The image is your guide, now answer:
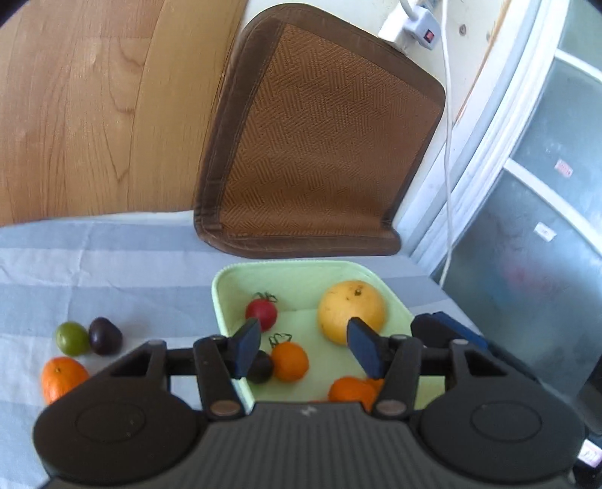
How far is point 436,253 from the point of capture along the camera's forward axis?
1.741ft

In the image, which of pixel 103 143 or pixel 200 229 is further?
pixel 200 229

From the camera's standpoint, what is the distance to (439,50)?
1.080 ft

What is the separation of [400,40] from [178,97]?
28.0 centimetres

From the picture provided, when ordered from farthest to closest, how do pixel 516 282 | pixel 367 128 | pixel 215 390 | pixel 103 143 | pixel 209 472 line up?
1. pixel 516 282
2. pixel 367 128
3. pixel 103 143
4. pixel 215 390
5. pixel 209 472

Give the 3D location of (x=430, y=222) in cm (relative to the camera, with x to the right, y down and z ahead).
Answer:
(26.5, -7.6, 56.1)

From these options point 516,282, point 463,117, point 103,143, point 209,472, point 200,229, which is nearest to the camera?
point 209,472

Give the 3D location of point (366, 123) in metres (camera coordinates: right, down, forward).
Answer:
(0.083, -0.192, 0.361)

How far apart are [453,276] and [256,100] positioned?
48.5 centimetres

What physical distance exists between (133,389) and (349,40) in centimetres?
36.1

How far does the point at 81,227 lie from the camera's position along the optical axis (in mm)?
257

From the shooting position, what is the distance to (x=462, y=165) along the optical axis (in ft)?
1.59

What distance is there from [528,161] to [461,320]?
31.0cm

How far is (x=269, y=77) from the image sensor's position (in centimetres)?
25.6

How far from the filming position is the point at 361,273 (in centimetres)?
28.9

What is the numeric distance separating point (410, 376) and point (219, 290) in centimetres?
16.5

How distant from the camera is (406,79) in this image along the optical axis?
325mm

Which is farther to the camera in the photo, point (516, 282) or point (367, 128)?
point (516, 282)

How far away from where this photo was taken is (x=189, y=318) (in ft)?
0.74

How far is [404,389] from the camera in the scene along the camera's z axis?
0.06 metres

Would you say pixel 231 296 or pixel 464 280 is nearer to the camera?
pixel 231 296

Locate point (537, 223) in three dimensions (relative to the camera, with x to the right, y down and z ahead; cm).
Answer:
(39.5, -5.8, 35.9)
